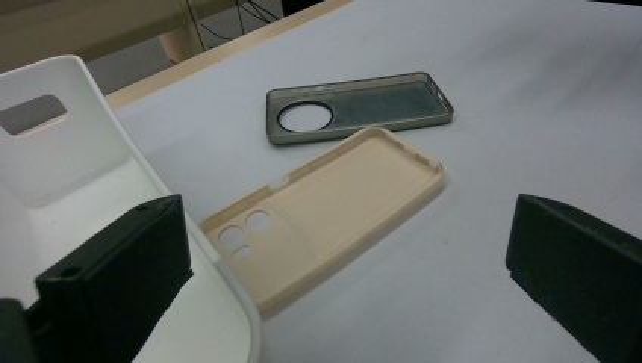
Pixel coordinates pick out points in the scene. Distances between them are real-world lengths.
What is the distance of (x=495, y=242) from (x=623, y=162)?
131mm

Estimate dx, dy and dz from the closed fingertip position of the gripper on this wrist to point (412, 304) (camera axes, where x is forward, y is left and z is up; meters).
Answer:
(0.069, -0.042, -0.061)

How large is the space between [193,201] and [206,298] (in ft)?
0.280

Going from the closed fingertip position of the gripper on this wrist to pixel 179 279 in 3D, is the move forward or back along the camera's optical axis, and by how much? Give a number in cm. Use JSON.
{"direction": "back", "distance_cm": 3.1}

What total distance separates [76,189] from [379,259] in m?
0.258

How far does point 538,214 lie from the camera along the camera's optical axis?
7.5cm

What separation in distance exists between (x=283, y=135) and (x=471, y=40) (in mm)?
278

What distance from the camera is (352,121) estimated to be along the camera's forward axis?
30.3 cm

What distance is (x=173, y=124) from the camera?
13.19 inches

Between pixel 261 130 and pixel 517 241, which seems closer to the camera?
pixel 517 241

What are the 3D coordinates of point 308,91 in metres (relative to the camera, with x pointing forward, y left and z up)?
(0.348, 0.013, 0.096)

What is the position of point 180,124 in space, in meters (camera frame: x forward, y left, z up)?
(0.334, 0.142, 0.058)

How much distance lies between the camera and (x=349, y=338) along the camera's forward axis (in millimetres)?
174

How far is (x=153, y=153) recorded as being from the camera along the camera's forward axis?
0.304m

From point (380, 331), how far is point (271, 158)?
0.543 feet

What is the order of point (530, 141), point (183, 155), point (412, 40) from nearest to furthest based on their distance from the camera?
point (530, 141)
point (183, 155)
point (412, 40)

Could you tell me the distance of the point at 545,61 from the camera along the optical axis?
1.145ft

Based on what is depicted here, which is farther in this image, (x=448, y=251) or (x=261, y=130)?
(x=261, y=130)

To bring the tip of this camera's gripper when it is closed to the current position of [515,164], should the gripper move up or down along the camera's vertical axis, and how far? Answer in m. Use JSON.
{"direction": "up", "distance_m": 0.021}

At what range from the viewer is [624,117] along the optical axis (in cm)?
27.6

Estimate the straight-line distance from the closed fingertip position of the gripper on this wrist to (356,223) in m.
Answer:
0.115

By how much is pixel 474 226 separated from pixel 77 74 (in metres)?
0.302

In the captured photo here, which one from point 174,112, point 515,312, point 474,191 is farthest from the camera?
point 174,112

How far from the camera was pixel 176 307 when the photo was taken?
0.195 m

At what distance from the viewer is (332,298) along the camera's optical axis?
19.0cm

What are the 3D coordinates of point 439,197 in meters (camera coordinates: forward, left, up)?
(0.235, -0.085, -0.011)
